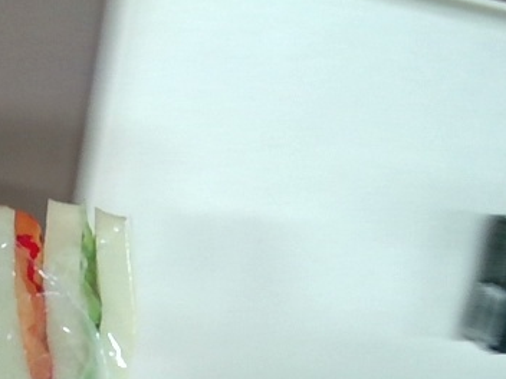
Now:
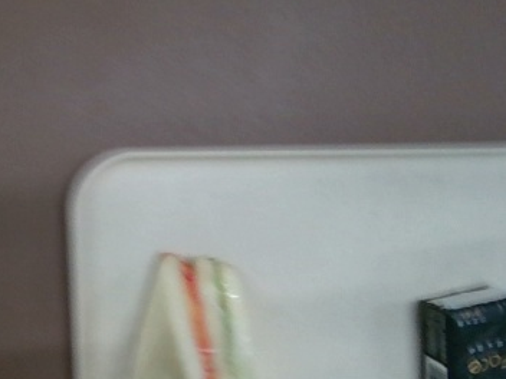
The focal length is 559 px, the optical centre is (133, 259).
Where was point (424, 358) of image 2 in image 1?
[480, 284]
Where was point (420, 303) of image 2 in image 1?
[496, 218]
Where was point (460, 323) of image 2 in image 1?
out of view
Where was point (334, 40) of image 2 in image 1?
out of view
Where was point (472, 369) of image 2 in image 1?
out of view
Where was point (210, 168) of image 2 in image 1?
out of view
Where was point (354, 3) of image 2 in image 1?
out of view
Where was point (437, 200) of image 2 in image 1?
out of view
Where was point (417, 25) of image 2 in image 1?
out of view
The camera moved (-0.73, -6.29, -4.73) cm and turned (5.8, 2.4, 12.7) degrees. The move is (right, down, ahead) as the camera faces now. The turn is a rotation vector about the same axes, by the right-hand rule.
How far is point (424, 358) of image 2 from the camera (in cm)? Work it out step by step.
Match in image 1: (480, 284)
Lens distortion: small
Without the rotation = (480, 284) rotated by (-5.8, -2.4, -12.7) degrees = (453, 266)
Disparity in y = 266 - 358 = -92 px
Pixels from centre = 266 - 259 = 7 px
Depth = (focal length * move down - pixels from centre * move ahead) / disparity = (559 * (-6.29) - 7 * (-4.73)) / (-92) = (-3516.11 - (-33.11)) / (-92) = -3483 / (-92) = 37.9 cm
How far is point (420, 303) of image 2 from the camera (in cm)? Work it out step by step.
Match in image 1: (496, 218)
Lens distortion: small
Without the rotation = (496, 218) rotated by (-5.8, -2.4, -12.7) degrees = (450, 201)
Disparity in y = 201 - 303 = -102 px
Pixels from centre = 201 - 259 = -58 px
Depth = (focal length * move down - pixels from centre * move ahead) / disparity = (559 * (-6.29) - (-58) * (-4.73)) / (-102) = (-3516.11 - 274.34) / (-102) = -3790.45 / (-102) = 37.2 cm
